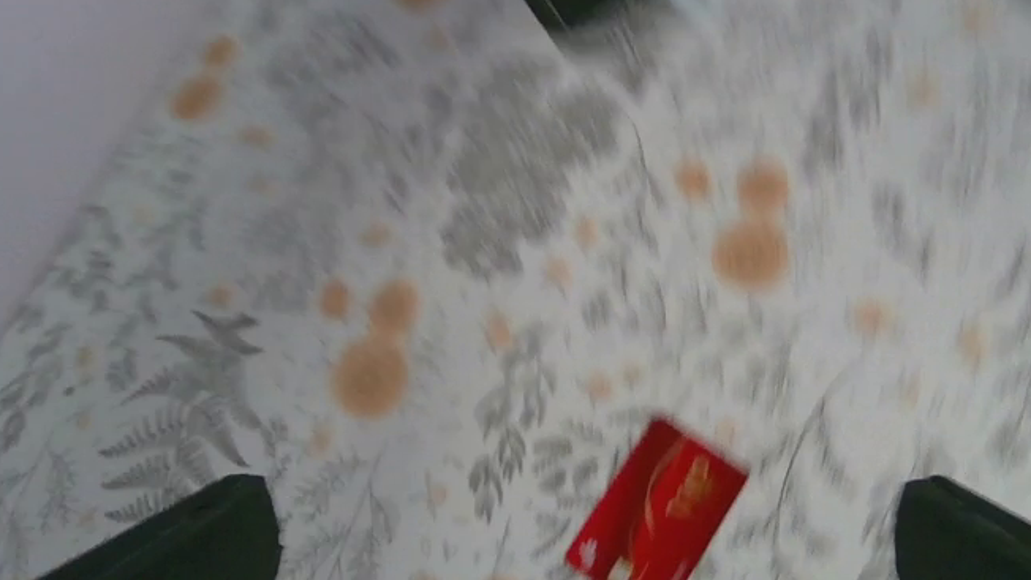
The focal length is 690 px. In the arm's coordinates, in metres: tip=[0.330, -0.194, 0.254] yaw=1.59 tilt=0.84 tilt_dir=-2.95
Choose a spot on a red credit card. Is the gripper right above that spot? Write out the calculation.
Red credit card: at (672, 492)
Where the gripper would land: (694, 537)
Gap right in the picture ≈ -0.009 m
Gap up in the picture ≈ 0.021 m
Picture right, in the arm's axes = (cos(yaw), sin(yaw)) = (cos(1.59), sin(1.59)) = (-0.019, 1.000)
Picture up, in the arm's axes = (-sin(yaw), cos(yaw)) = (-1.000, -0.019)
Move = gap right × picture right + gap up × picture up = -0.009 × (-0.019, 1.000) + 0.021 × (-1.000, -0.019) = (-0.021, -0.009) m
Goal = tip + move = (0.330, -0.194) + (-0.021, -0.009) = (0.309, -0.203) m
Length of the move = √((-0.021)² + (-0.009)²) = 0.023 m
Lined up (within 0.02 m)? 0.023 ≥ 0.02, so no
